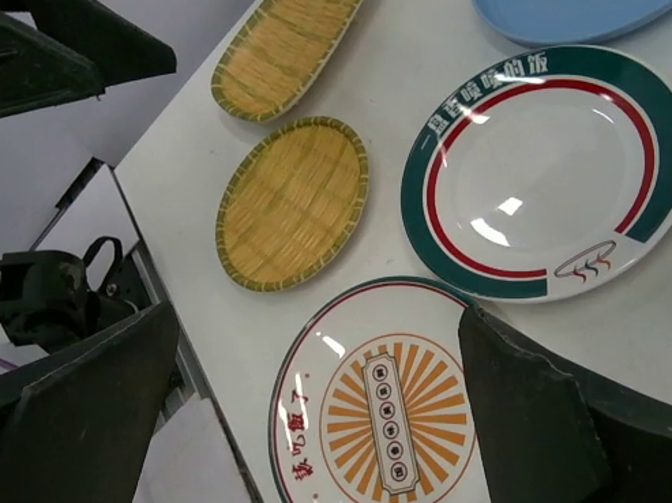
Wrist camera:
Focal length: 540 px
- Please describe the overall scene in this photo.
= Several pieces of tableware are arranged on a white surface, including decorated plates, woven dishes and part of a blue item at the upper edge. Dark gripper parts intrude at the edges of the view, and some black equipment is visible beyond the surface on the left.
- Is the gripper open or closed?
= It is open.
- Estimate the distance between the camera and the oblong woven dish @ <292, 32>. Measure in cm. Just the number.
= 61
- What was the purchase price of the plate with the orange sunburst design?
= The photo does not show what the plate cost, so I cannot tell.
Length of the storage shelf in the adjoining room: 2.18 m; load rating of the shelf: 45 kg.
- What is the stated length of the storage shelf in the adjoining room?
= 2.18 m.
